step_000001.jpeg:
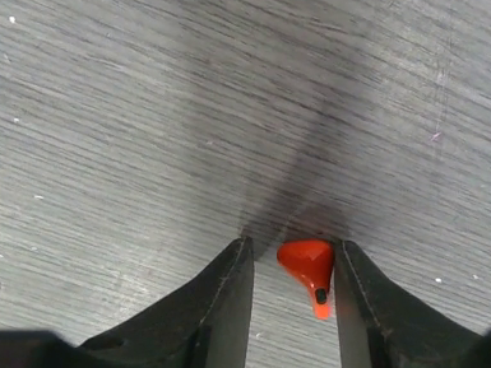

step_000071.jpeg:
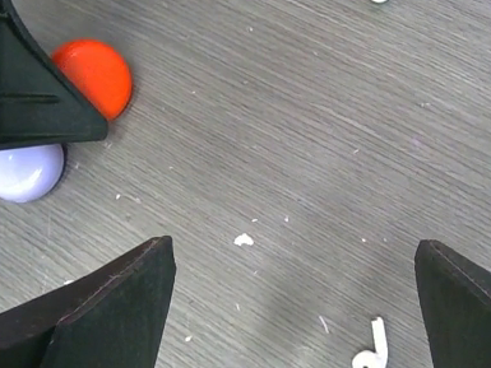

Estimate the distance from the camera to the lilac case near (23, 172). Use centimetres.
Roughly 30.5cm from the viewpoint.
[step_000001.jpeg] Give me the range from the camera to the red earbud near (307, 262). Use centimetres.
Roughly 14.4cm from the viewpoint.
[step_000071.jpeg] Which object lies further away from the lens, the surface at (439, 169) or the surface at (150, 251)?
The surface at (439, 169) is further.
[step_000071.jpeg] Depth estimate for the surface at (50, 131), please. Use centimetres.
About 27.6cm.
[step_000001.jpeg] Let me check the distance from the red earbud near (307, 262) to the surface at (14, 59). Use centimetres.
I get 9.2cm.
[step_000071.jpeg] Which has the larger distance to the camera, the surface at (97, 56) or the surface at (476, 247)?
The surface at (97, 56) is more distant.
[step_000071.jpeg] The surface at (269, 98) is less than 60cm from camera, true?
yes
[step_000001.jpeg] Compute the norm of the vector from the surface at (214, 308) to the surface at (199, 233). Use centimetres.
approx 5.9cm
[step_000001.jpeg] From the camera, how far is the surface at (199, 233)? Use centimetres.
The camera is 14.9cm from the surface at (199, 233).
